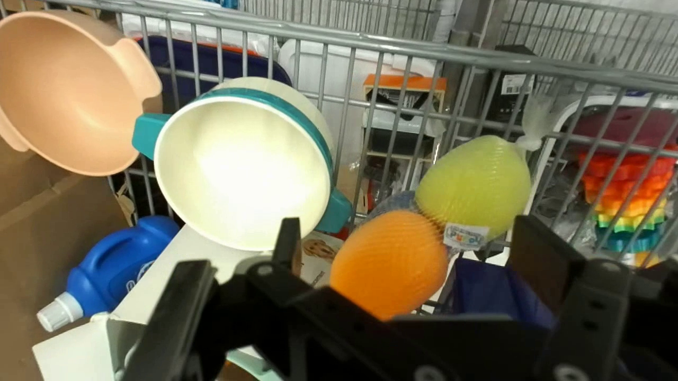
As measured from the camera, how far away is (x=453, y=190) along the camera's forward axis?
0.806 feet

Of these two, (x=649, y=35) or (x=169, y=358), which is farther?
(x=649, y=35)

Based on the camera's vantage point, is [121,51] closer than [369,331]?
No

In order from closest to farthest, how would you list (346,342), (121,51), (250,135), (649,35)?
(346,342) → (121,51) → (250,135) → (649,35)

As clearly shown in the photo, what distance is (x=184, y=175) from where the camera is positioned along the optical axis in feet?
0.944

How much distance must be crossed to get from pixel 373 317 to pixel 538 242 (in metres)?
0.083

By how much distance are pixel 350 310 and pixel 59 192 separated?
338 mm

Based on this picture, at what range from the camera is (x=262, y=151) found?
29.4 centimetres

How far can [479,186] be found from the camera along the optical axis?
239 millimetres

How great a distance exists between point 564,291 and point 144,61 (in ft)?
0.855

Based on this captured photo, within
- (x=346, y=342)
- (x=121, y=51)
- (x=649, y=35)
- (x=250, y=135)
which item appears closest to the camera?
(x=346, y=342)

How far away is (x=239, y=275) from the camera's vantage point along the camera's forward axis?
11.8 centimetres

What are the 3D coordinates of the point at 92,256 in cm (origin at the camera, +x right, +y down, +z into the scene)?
(-20.5, 5.6, 32.6)

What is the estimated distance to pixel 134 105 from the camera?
0.884ft

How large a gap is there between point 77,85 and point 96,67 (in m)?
0.030

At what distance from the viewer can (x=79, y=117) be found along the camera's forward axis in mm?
324

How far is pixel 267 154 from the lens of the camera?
295 millimetres

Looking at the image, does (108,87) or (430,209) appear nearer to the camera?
(430,209)

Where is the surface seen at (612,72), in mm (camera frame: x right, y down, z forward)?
(182, -79, 259)

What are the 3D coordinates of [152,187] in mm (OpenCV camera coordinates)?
(-180, -3, 377)

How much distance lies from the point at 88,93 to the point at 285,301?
0.312 m

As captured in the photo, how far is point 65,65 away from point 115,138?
0.209 ft

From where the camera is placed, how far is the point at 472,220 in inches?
9.42
